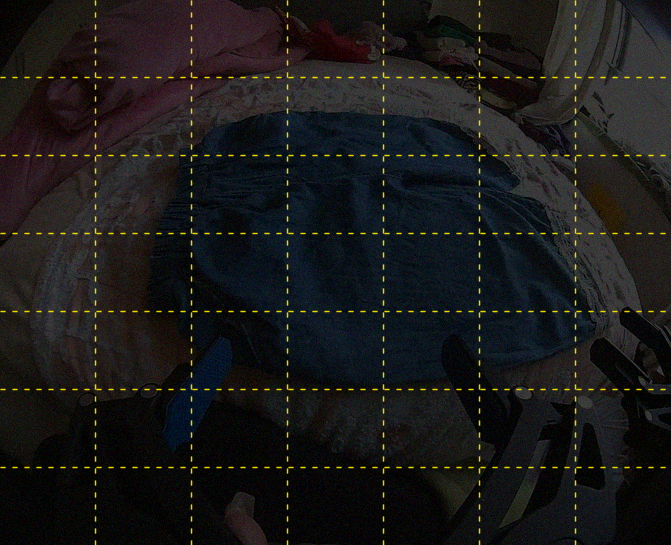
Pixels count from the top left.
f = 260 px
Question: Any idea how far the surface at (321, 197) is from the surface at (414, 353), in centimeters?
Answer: 14.7 cm

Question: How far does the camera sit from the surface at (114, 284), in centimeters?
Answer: 16.7 cm

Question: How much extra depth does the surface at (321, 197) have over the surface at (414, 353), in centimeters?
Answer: 5.1 cm

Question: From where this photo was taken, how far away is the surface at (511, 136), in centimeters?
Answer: 51.3 cm

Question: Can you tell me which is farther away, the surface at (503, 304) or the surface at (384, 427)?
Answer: The surface at (503, 304)

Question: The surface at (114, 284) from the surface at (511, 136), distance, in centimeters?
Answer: 84.5 cm

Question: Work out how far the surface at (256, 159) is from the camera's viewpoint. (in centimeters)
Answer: 24.2 cm

